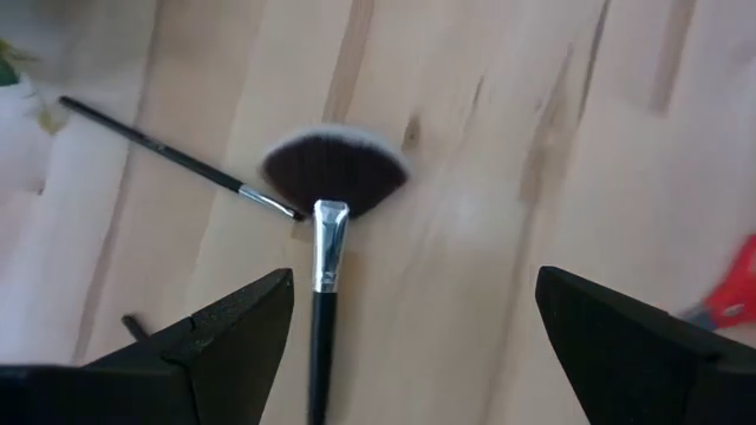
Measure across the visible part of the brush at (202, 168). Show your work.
Real size ~ 14.0 cm
Opposite edges: (61, 98), (303, 219)
Apparent size = sqrt((303 - 61)**2 + (219 - 98)**2) = 271 px
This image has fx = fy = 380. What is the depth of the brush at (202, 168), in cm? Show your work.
Depth = focal length * real size / apparent size = 380 * 14.0 / 271 = 19.6 cm
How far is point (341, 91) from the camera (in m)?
0.199
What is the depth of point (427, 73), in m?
0.200
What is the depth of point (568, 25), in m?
0.201
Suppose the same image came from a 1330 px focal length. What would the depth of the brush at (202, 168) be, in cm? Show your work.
Depth = focal length * real size / apparent size = 1330 * 14.0 / 271 = 68.7 cm
